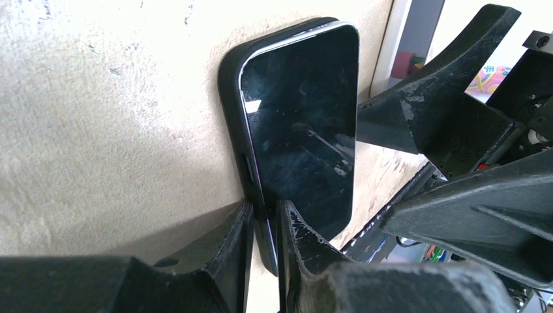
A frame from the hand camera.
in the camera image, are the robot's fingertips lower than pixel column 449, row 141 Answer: yes
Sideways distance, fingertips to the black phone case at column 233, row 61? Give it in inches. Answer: left: 0.4
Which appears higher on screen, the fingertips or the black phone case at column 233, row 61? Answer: the black phone case at column 233, row 61
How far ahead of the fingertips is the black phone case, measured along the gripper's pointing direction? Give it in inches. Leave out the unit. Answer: 0.7
